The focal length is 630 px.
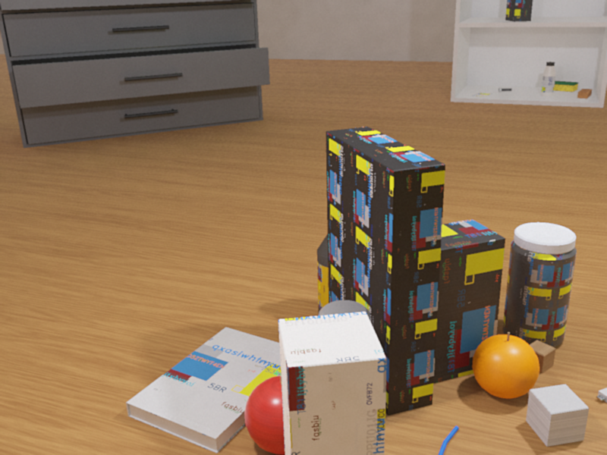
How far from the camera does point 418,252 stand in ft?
2.084

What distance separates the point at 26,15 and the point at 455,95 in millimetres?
1511

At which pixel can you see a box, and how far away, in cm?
(388, 251), 63.3 cm

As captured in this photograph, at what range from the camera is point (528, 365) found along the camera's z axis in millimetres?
691

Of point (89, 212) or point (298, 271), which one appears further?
point (89, 212)

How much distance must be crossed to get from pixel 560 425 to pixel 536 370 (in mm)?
73

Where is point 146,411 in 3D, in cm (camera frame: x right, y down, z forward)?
(-17.2, 20.2, 69.0)

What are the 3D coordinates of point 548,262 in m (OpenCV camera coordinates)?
(0.296, 0.043, 0.761)

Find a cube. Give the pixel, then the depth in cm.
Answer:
(557, 415), 63.2 cm

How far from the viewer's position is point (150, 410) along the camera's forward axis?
0.690m

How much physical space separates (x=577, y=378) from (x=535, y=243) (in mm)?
169

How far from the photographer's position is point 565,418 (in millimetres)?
636

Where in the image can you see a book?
(209, 389)

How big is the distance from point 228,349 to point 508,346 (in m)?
0.339

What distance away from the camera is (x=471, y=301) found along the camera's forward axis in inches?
28.59

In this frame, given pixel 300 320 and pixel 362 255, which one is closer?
pixel 300 320

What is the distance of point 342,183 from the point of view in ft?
2.387

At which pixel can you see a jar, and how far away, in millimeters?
(539, 283), 773 millimeters

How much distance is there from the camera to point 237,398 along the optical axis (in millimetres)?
705

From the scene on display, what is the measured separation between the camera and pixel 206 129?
82.17 inches

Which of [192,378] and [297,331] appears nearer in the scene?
[297,331]
